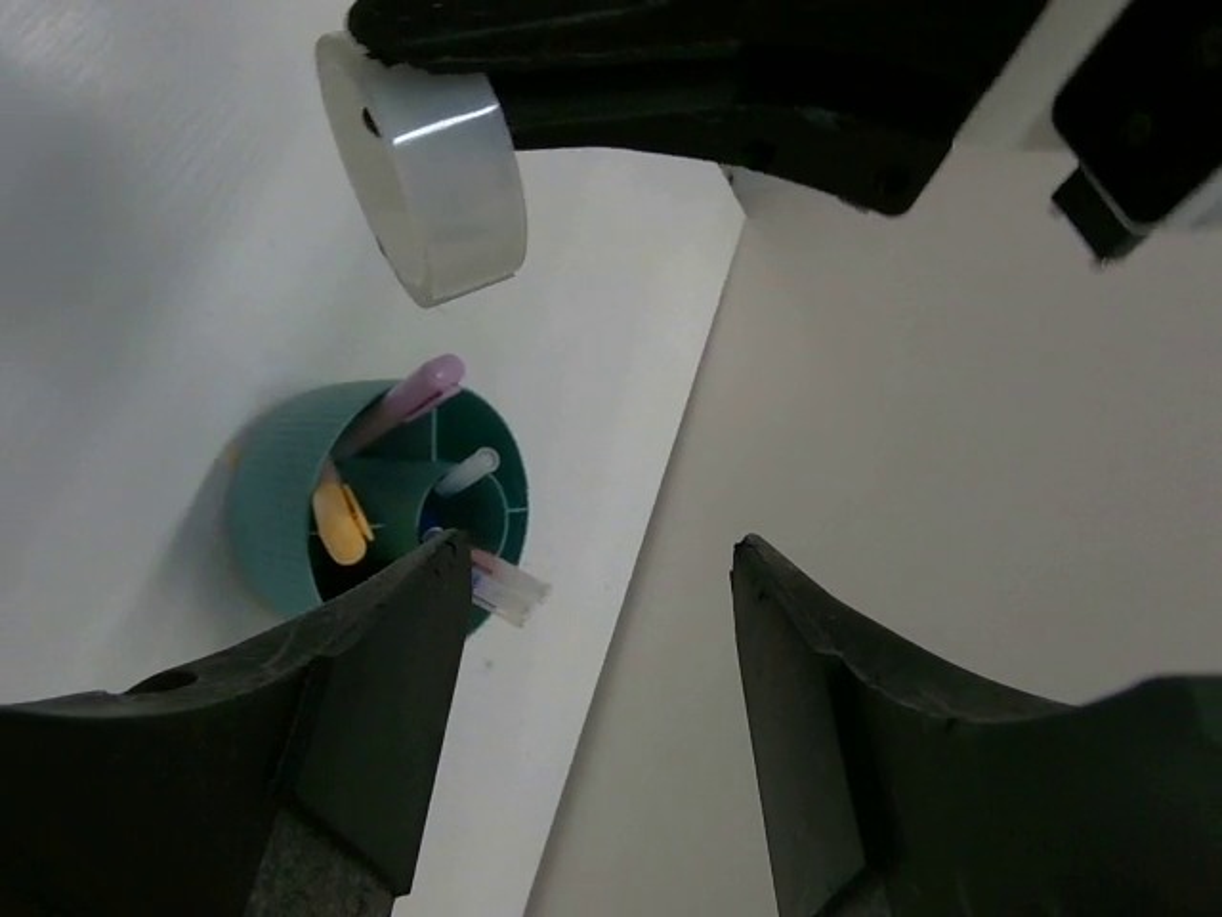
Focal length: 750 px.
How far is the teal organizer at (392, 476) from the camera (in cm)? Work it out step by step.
True size: about 16.0 cm
Edges: (227, 521), (519, 451)
Apparent size = sqrt((519 - 227)^2 + (521 - 451)^2) = 300 px
Depth = focal length * true size / apparent size = 750 * 16.0 / 300 = 40.0 cm
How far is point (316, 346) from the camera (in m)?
0.44
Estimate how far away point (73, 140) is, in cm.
33.5
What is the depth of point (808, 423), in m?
0.71
